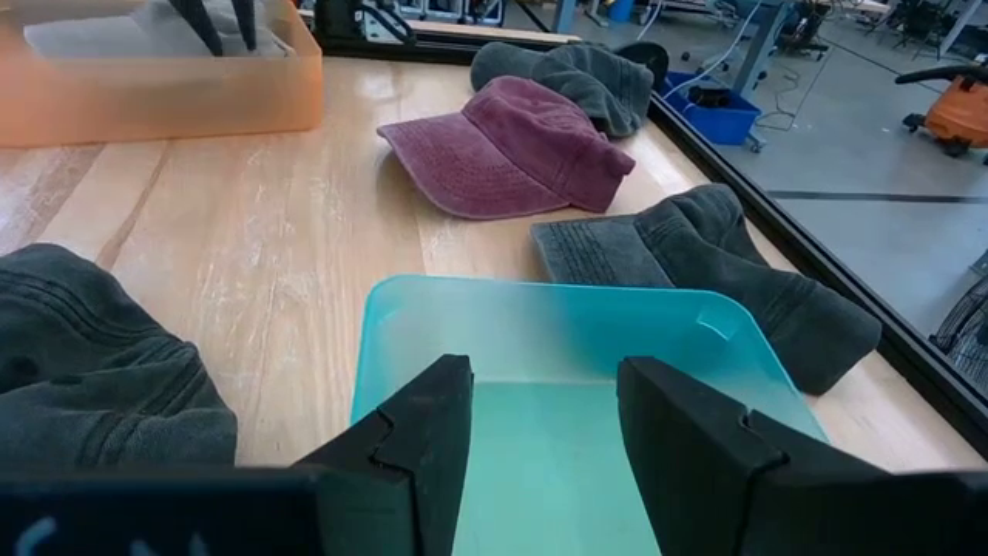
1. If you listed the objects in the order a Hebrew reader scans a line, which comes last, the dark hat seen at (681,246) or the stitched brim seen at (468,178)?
the stitched brim
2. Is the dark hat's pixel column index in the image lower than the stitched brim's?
no
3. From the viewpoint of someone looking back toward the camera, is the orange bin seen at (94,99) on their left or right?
right
